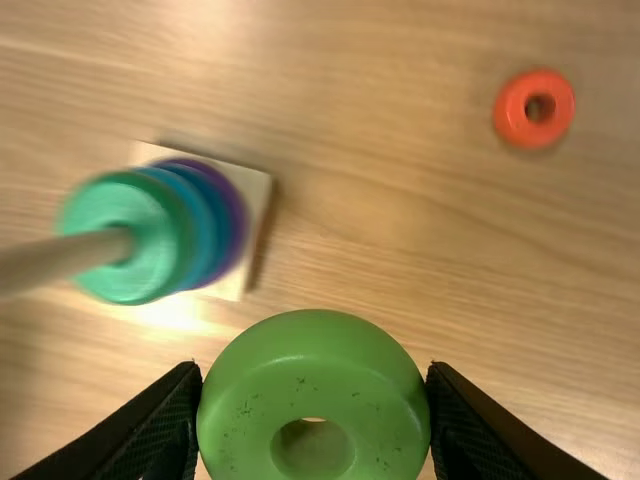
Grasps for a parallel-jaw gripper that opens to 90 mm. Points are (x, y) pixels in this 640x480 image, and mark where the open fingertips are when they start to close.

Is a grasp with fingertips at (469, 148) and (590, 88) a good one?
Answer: Yes

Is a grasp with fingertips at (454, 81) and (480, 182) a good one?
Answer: No

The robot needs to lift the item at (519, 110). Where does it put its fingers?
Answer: [[511, 61], [538, 163]]

